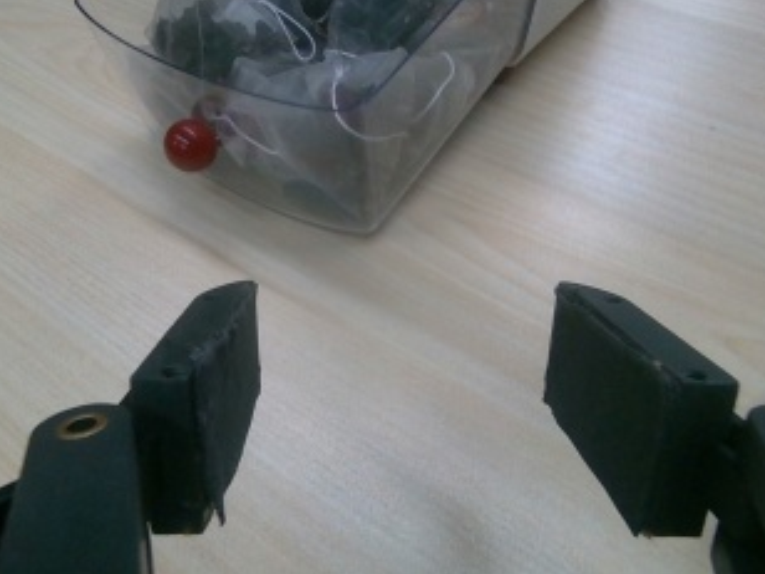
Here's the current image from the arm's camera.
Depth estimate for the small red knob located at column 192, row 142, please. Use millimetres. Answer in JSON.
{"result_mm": 176}
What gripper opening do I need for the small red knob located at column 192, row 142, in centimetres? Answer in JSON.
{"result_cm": 1.7}
